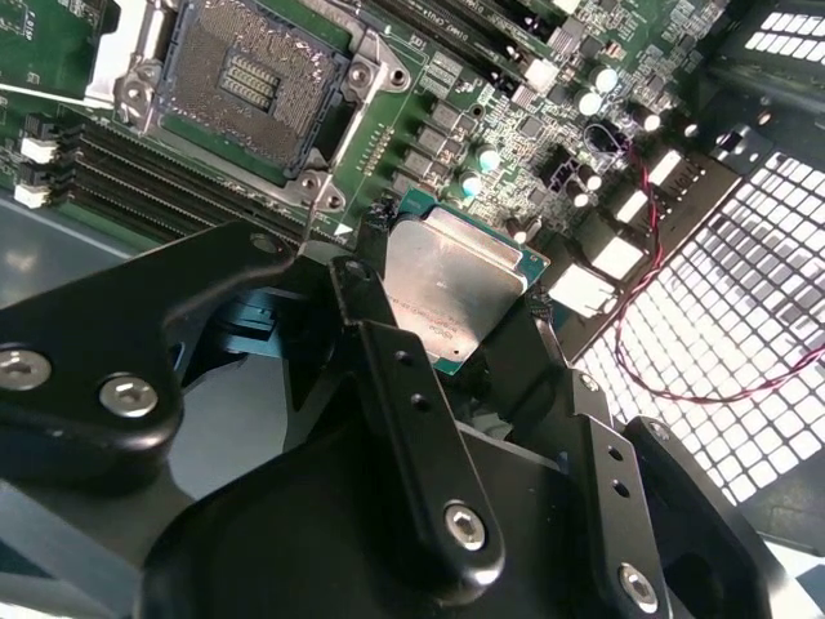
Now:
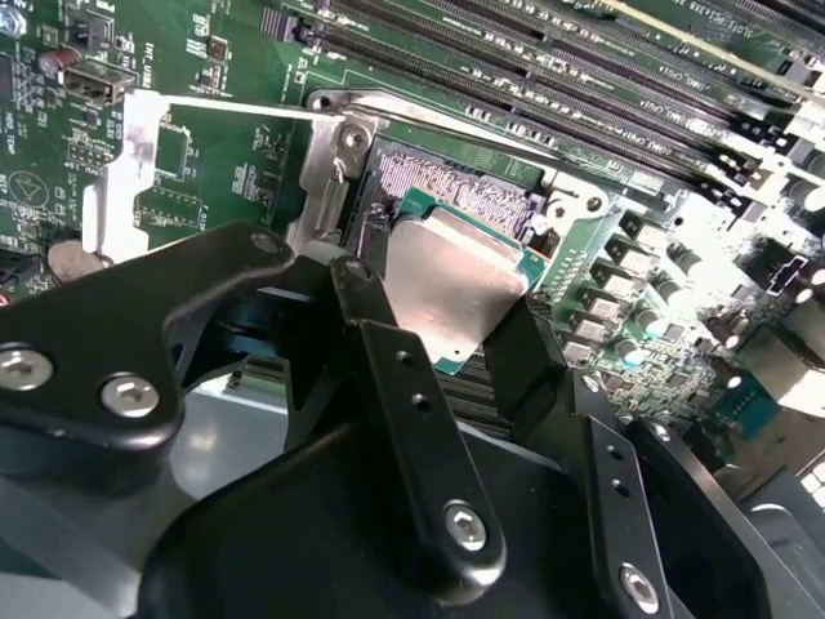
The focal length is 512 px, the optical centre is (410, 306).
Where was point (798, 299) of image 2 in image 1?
[576, 202]
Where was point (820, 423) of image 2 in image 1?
[586, 324]
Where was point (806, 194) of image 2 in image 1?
[581, 98]
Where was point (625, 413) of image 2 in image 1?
hidden
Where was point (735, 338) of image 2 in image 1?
[523, 234]
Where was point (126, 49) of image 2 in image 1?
out of view
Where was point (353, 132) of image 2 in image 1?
out of view
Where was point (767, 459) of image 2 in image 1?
hidden
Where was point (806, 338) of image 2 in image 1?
[583, 243]
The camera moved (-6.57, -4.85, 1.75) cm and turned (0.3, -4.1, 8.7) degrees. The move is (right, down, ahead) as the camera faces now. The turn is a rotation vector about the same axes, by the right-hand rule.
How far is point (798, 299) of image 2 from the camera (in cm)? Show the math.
Same point in image 1: (576, 202)
Lens distortion: small
Corrected for the turn = (576, 202) rotated by (-0.3, 4.1, -8.7) degrees = (599, 175)
Parallax in x = 599 - 798 = -199 px
Pixels from centre = 599 - 410 = 189 px
Depth = (focal length * move right - pixels from centre * move ahead) / parallax = (512 * (-6.57) - 189 * 1.75) / (-199) = (-3363.84 - 330.75) / (-199) = -3694.59 / (-199) = 18.6 cm
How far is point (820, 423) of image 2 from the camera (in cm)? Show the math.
Same point in image 1: (586, 324)
Lens distortion: small
Corrected for the turn = (586, 324) rotated by (-0.3, 4.1, -8.7) degrees = (629, 297)
Parallax in x = 629 - 820 = -191 px
Pixels from centre = 629 - 410 = 219 px
Depth = (focal length * move right - pixels from centre * move ahead) / parallax = (512 * (-6.57) - 219 * 1.75) / (-191) = (-3363.84 - 383.25) / (-191) = -3747.09 / (-191) = 19.6 cm
